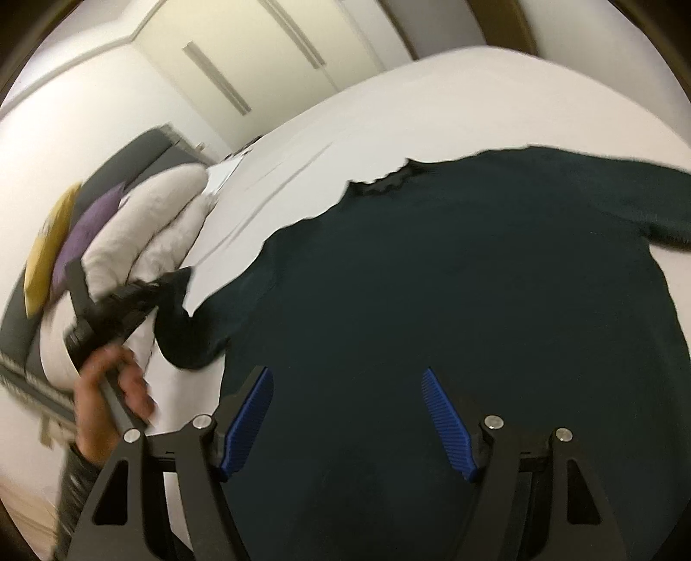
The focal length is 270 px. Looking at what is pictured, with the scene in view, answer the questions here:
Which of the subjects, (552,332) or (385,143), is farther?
(385,143)

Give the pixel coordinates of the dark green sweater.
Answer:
(454, 281)

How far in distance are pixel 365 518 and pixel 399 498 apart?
0.089 feet

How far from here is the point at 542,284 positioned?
158 millimetres

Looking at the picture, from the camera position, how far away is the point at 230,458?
63 mm

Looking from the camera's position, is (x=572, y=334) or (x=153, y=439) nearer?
(x=153, y=439)

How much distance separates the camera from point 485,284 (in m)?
0.18

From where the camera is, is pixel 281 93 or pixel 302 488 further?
pixel 281 93

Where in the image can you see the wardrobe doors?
(259,56)

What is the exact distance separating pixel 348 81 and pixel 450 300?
2.20 meters

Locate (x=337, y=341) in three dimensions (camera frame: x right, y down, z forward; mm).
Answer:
(-7, 38, 231)

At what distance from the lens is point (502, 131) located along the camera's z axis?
0.28 meters

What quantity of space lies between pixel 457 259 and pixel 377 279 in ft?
0.25

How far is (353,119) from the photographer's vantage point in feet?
2.06

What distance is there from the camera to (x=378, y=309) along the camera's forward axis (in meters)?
0.23

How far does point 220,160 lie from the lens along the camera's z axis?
70.69 inches

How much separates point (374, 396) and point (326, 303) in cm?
10.5

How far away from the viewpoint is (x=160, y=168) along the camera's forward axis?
1281mm

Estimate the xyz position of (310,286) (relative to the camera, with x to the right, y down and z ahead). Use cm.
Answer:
(-3.8, -1.3, 28.6)
